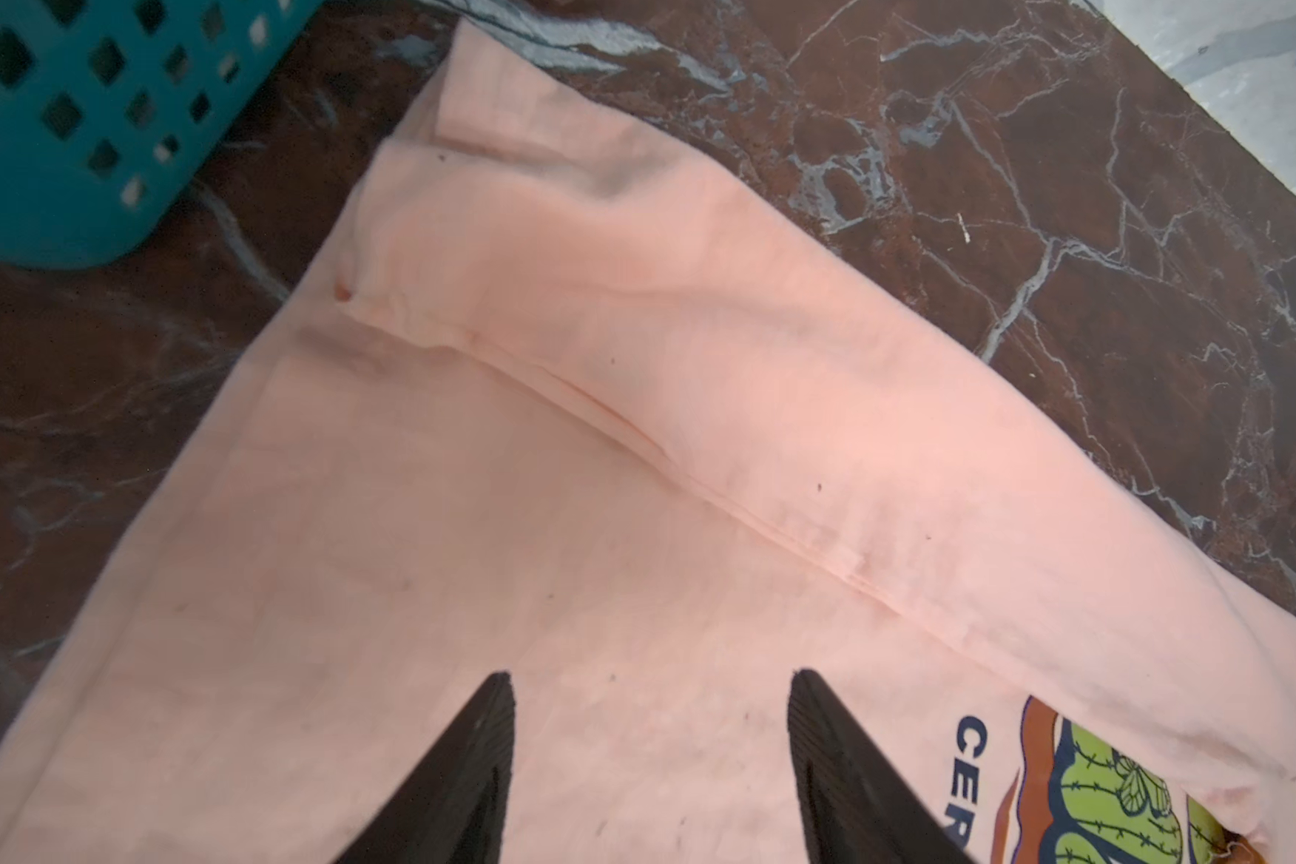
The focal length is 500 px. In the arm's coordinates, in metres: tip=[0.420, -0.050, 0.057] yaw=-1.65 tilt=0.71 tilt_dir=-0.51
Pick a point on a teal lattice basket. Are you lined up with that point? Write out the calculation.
Teal lattice basket: at (100, 73)
Spot straight below the gripper: (592, 645)
Error right in the image ≈ -0.092 m
Error up in the image ≈ 0.099 m
Image right, in the arm's axes = (cos(yaw), sin(yaw)) = (cos(-1.65), sin(-1.65)) = (-0.079, -0.997)
Image up, in the arm's axes = (-sin(yaw), cos(yaw)) = (0.997, -0.079)
Move = error right × image right + error up × image up = -0.092 × (-0.079, -0.997) + 0.099 × (0.997, -0.079) = (0.106, 0.084) m
Goal = tip + move = (0.420, -0.050) + (0.106, 0.084) = (0.526, 0.034) m
Length of the move = √(0.106² + 0.084²) = 0.135 m
Lined up (within 0.02 m)? 0.135 ≥ 0.02, so no
